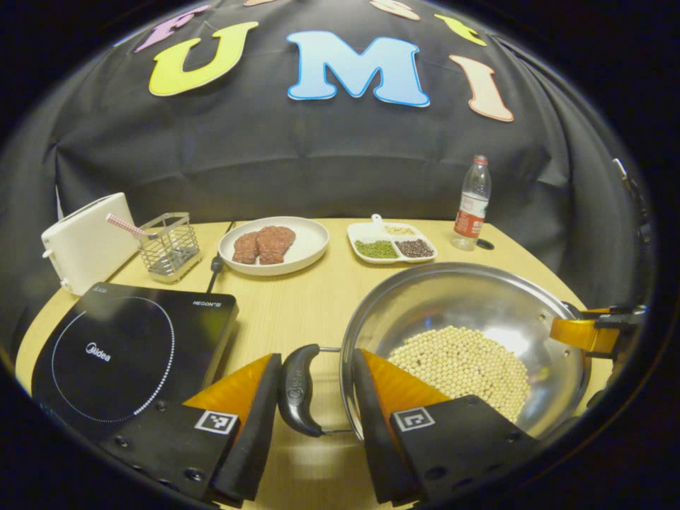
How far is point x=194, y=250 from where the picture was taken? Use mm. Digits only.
376
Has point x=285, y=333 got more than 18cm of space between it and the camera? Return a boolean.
true
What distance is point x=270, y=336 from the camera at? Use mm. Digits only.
253
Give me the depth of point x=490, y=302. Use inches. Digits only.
9.4
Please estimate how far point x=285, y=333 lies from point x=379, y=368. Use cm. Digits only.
16.9
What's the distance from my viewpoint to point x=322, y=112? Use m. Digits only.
0.449
